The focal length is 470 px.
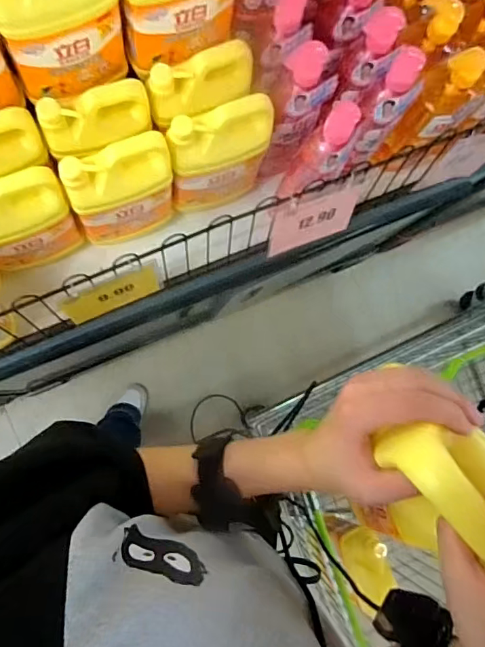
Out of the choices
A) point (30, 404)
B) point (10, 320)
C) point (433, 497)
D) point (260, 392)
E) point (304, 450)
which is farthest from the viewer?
point (260, 392)

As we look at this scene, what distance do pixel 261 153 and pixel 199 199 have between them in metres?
0.12

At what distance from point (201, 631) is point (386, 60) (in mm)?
702

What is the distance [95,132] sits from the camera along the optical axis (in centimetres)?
62.1

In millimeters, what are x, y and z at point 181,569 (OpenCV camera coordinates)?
(-37, 151, 274)

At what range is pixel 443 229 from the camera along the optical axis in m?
1.63

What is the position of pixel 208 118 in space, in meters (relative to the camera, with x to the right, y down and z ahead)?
(-0.046, -0.265, 0.630)

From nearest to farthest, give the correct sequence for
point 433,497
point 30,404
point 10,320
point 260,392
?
point 433,497, point 10,320, point 30,404, point 260,392

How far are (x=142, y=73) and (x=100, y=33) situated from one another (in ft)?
0.31

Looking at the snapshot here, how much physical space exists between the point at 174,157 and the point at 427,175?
433 mm

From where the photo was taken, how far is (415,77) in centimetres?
64.9

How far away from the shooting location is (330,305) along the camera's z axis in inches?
60.33

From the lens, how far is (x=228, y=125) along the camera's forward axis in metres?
0.63

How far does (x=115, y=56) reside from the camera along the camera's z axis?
0.63 m

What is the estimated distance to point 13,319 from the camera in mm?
689

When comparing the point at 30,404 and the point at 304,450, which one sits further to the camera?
the point at 30,404

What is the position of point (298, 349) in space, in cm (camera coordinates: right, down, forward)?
(17.8, 8.8, 152.9)

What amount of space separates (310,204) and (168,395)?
37.28 inches

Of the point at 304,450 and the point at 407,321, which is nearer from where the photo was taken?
the point at 304,450

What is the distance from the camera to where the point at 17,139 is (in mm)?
593

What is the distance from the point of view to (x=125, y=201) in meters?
0.65

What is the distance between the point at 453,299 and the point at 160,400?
1.04 m

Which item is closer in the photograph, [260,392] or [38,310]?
[38,310]
